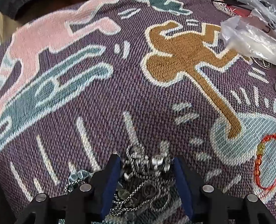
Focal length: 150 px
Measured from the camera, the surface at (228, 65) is 17.7 centimeters away.
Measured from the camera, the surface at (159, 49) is 18.3 centimeters away.
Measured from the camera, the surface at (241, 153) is 12.5 centimeters away.
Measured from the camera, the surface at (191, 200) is 6.6 centimeters away.
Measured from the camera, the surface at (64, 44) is 19.3 centimeters away.
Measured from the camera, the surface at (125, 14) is 22.6 centimeters away.
